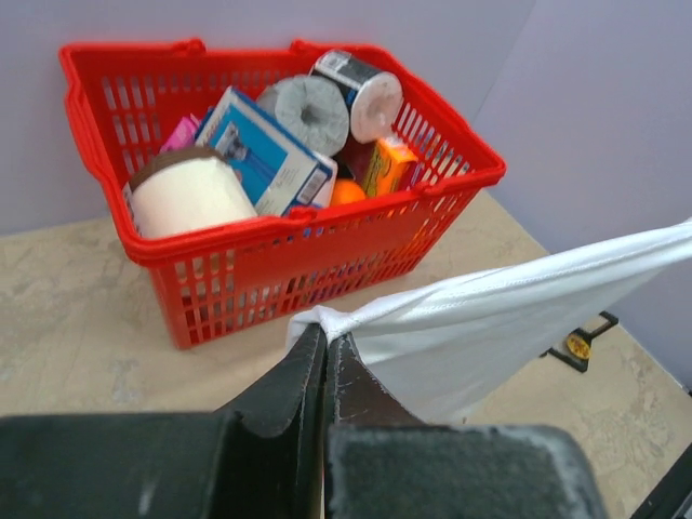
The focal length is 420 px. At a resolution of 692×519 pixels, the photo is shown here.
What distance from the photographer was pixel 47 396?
449 millimetres

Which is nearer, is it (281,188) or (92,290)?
(281,188)

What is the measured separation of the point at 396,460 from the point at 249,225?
0.338 metres

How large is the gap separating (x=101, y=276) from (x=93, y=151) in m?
0.247

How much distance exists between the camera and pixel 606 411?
625 mm

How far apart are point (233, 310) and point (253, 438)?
469 millimetres

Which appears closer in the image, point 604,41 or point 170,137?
point 170,137

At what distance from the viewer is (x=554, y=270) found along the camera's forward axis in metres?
0.212

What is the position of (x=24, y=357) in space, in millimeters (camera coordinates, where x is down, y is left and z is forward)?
(106, 369, 468)

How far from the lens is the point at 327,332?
0.130 meters

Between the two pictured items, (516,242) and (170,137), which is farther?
(516,242)

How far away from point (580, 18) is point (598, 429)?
68.0 cm

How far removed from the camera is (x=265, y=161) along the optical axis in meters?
0.484

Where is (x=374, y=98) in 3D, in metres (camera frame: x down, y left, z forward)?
(-0.225, -0.030, 0.578)

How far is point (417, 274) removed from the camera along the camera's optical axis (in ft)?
2.316

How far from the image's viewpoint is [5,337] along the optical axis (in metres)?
0.476

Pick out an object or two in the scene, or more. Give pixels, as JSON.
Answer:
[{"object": "fabric", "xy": [487, 324]}]

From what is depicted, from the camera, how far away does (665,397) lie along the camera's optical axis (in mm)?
673
